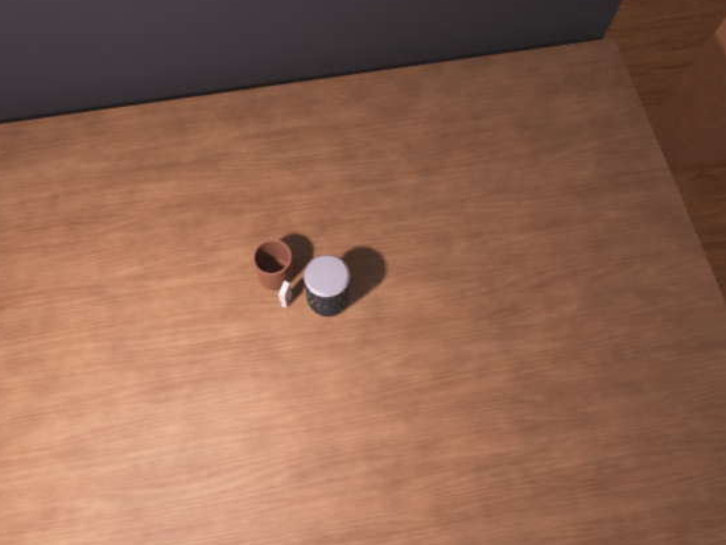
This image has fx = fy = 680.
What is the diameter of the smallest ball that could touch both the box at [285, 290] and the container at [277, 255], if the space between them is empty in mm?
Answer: 9 mm.
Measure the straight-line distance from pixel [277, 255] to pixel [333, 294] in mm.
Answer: 172 mm.
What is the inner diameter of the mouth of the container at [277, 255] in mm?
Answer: 59 mm.
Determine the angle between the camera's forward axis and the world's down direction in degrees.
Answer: 22°.
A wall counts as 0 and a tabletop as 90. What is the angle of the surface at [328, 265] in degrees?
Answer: 90°.
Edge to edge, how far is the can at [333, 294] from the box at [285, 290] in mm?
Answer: 27 mm.
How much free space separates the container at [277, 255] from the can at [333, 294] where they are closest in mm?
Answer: 34 mm.
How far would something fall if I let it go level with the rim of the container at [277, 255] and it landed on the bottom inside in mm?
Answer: 74 mm.
